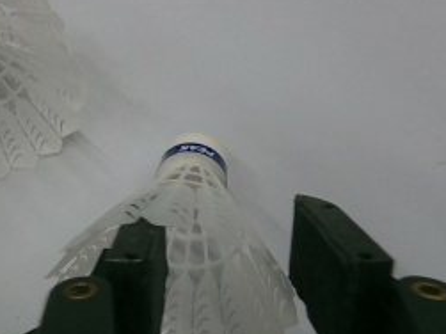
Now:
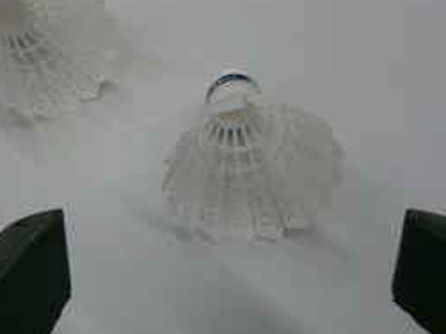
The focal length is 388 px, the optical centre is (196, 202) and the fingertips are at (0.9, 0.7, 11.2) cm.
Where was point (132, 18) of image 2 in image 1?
[118, 50]
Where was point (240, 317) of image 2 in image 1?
out of view
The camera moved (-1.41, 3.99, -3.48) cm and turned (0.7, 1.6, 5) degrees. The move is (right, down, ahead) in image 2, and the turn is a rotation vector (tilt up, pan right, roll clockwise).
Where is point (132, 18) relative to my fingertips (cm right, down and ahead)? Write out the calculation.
Same point in image 1: (118, 50)
Lens distortion: small
Without the rotation = (118, 50) rotated by (-0.7, -1.6, -5) degrees = (94, 62)
Shift in y = 62 - 18 = 44 px
Pixels from centre = 62 - 202 = -140 px
Depth = (focal length × move down - pixels from centre × move ahead) / shift = (388 × 3.99 - (-140) × (-3.48)) / 44 = (1548.12 - 487.2) / 44 = 1060.92 / 44 = 24.1 cm
Right of the camera = (x - centre x) × depth / focal length = (132 - 196) × 24.1 / 388 = -4.0 cm
Down from the camera = (y - centre y) × depth / focal length = (18 - 202) × 24.1 / 388 = -11.4 cm
Offset = (right, down, depth) - fingertips = (-4.0, -11.4, 24.1) - (0.9, 0.7, 11.2) = (-4.9, -12.1, 12.9) cm
Between the fingers? no
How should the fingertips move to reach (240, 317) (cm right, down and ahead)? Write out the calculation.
Same point in image 1: out of view, so can't triangulate
Estimated depth ≈ 14.3 cm
Right of the camera = (x - centre x) × depth / focal length = (240 - 196) × 14.3 / 388 = 1.6 cm
Down from the camera = (y - centre y) × depth / focal length = (317 - 202) × 14.3 / 388 = 4.2 cm
Offset = (right, down, depth) - fingertips = (1.6, 4.2, 14.3) - (0.9, 0.7, 11.2) = (0.7, 3.5, 3.1) cm
Between the fingers? no
